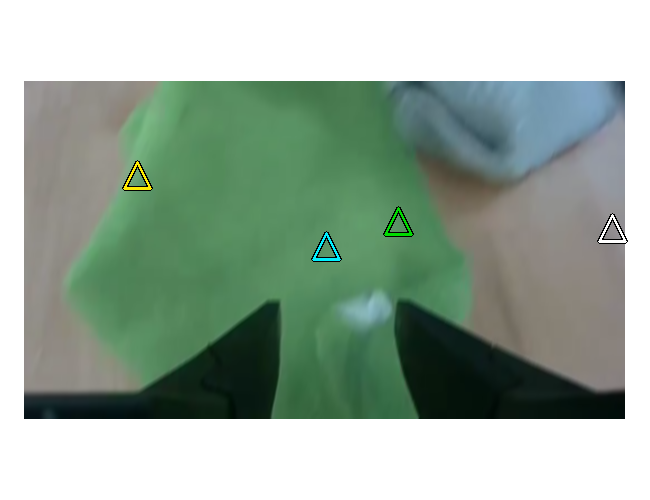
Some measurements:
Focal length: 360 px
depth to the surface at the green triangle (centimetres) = 17.1
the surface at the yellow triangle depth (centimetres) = 16.7
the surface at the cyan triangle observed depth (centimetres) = 16.2
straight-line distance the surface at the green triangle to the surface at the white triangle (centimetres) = 10.8
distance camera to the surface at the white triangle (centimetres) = 18.3
